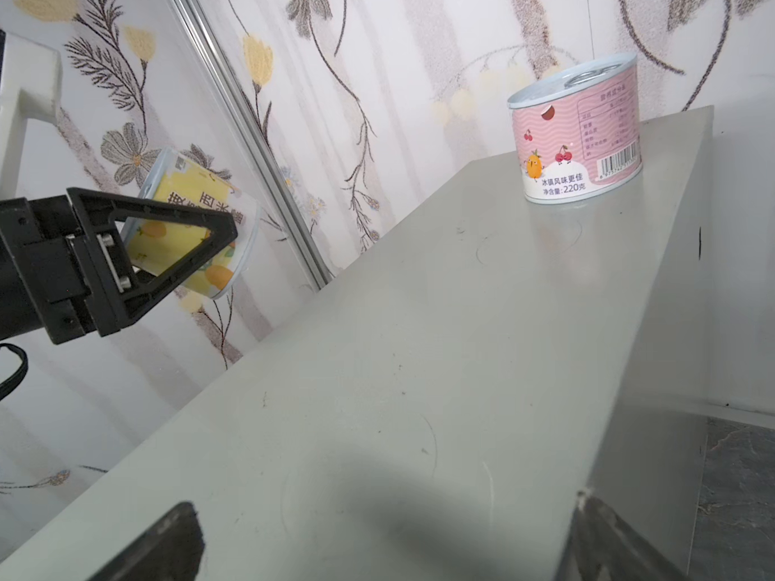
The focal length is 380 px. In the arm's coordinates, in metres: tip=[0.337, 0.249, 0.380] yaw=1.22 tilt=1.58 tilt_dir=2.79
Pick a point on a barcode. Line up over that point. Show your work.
Barcode: pixel (620, 158)
Spot straight below the gripper: (411, 575)
Gap right in the image ≈ 0.158 m
Gap up in the image ≈ 0.183 m
Image right, in the arm's axes = (cos(yaw), sin(yaw)) = (cos(1.22), sin(1.22)) = (0.344, 0.939)
Image up, in the arm's axes = (-sin(yaw), cos(yaw)) = (-0.939, 0.344)
Move = gap right × image right + gap up × image up = 0.158 × (0.344, 0.939) + 0.183 × (-0.939, 0.344) = (-0.117, 0.211) m
New position = tip + move = (0.337, 0.249) + (-0.117, 0.211) = (0.220, 0.460) m
Distance to move = √((-0.117)² + 0.211²) = 0.241 m
Lined up already (within 0.02 m)? 0.241 ≥ 0.02, so no
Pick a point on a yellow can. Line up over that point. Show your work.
Yellow can: pixel (183, 184)
Spot straight below the gripper: (411, 575)
Gap right in the image ≈ -0.091 m
Gap up in the image ≈ 0.170 m
Image right, in the arm's axes = (cos(yaw), sin(yaw)) = (cos(1.22), sin(1.22)) = (0.344, 0.939)
Image up, in the arm's axes = (-sin(yaw), cos(yaw)) = (-0.939, 0.344)
Move = gap right × image right + gap up × image up = -0.091 × (0.344, 0.939) + 0.170 × (-0.939, 0.344) = (-0.191, -0.027) m
New position = tip + move = (0.337, 0.249) + (-0.191, -0.027) = (0.146, 0.222) m
Distance to move = √((-0.191)² + (-0.027)²) = 0.193 m
Lined up already (within 0.02 m)? 0.193 ≥ 0.02, so no
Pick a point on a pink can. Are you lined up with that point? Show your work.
Pink can: pixel (576, 130)
Spot straight below the gripper: (411, 575)
Gap right in the image ≈ 0.134 m
Gap up in the image ≈ 0.182 m
Image right, in the arm's axes = (cos(yaw), sin(yaw)) = (cos(1.22), sin(1.22)) = (0.344, 0.939)
Image up, in the arm's axes = (-sin(yaw), cos(yaw)) = (-0.939, 0.344)
Move = gap right × image right + gap up × image up = 0.134 × (0.344, 0.939) + 0.182 × (-0.939, 0.344) = (-0.125, 0.188) m
New position = tip + move = (0.337, 0.249) + (-0.125, 0.188) = (0.212, 0.437) m
Distance to move = √((-0.125)² + 0.188²) = 0.226 m
Lined up (within 0.02 m)? 0.226 ≥ 0.02, so no
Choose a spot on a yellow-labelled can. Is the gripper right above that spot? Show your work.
Yellow-labelled can: pixel (214, 276)
Spot straight below the gripper: (411, 575)
Gap right in the image ≈ -0.105 m
Gap up in the image ≈ 0.171 m
Image right, in the arm's axes = (cos(yaw), sin(yaw)) = (cos(1.22), sin(1.22)) = (0.344, 0.939)
Image up, in the arm's axes = (-sin(yaw), cos(yaw)) = (-0.939, 0.344)
Move = gap right × image right + gap up × image up = -0.105 × (0.344, 0.939) + 0.171 × (-0.939, 0.344) = (-0.197, -0.040) m
New position = tip + move = (0.337, 0.249) + (-0.197, -0.040) = (0.140, 0.209) m
Distance to move = √((-0.197)² + (-0.040)²) = 0.201 m
Lined up (within 0.02 m)? 0.201 ≥ 0.02, so no
